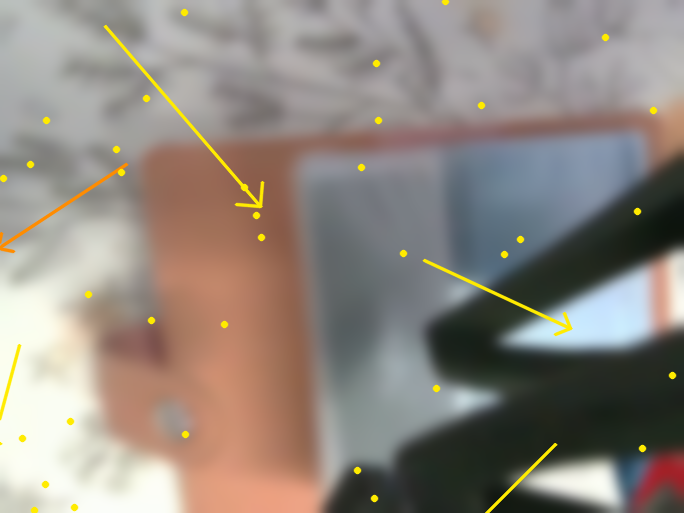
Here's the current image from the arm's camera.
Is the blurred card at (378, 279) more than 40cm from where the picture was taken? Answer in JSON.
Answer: {"value": false}
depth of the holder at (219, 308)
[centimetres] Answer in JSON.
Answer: {"value_cm": 16.5}
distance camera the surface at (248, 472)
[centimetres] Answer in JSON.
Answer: {"value_cm": 17.5}
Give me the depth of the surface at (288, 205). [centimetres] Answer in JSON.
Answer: {"value_cm": 16.7}
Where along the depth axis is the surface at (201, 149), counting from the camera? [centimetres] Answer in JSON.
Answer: {"value_cm": 16.0}
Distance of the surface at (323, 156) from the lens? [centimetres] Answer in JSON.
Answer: {"value_cm": 16.9}
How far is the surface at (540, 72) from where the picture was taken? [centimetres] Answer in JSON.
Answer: {"value_cm": 19.5}
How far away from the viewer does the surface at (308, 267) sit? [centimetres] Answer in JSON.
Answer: {"value_cm": 16.8}
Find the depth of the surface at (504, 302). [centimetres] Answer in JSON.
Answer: {"value_cm": 14.1}
